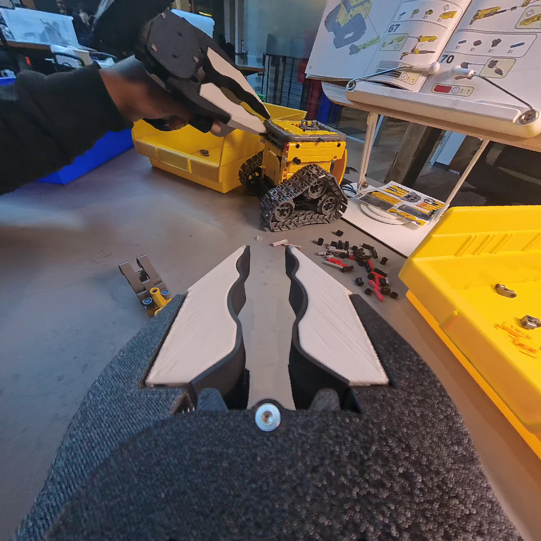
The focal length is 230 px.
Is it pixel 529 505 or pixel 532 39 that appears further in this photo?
pixel 532 39

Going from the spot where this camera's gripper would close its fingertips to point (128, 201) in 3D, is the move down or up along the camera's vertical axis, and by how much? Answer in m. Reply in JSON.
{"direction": "up", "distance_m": 0.091}

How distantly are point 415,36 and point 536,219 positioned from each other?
0.235m

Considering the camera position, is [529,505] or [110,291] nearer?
[529,505]

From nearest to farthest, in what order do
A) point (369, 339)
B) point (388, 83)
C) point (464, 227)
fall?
point (369, 339) < point (464, 227) < point (388, 83)

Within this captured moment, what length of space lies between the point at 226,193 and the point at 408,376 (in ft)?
1.286

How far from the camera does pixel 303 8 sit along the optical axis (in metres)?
3.773

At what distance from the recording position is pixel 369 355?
0.229 feet

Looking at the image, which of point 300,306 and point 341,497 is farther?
point 300,306

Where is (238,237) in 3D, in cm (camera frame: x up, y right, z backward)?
(4.5, -4.4, -30.9)

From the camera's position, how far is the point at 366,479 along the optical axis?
43 millimetres

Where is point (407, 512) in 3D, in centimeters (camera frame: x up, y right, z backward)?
(-4.2, 2.4, -3.9)

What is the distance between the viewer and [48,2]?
3.766m

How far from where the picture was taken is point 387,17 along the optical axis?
27.1cm

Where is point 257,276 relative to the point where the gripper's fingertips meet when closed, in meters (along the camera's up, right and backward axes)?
(-0.022, -0.015, -0.104)

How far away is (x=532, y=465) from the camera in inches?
5.96

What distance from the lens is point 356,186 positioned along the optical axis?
47.5 centimetres

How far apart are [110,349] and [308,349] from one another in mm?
181

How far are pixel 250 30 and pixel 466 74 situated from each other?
636.8 centimetres

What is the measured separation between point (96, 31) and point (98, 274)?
230 millimetres

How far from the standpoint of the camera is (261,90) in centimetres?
486.4

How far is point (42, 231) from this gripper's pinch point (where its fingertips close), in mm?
307

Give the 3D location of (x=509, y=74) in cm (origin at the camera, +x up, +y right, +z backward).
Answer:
(19.0, 23.1, -22.0)

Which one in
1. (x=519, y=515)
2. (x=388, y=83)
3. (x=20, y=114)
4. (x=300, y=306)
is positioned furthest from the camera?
(x=388, y=83)

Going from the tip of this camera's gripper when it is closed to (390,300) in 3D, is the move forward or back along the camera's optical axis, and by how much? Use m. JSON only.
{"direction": "forward", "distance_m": 0.098}

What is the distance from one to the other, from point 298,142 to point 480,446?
327 mm

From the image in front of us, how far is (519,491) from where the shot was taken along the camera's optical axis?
0.462ft
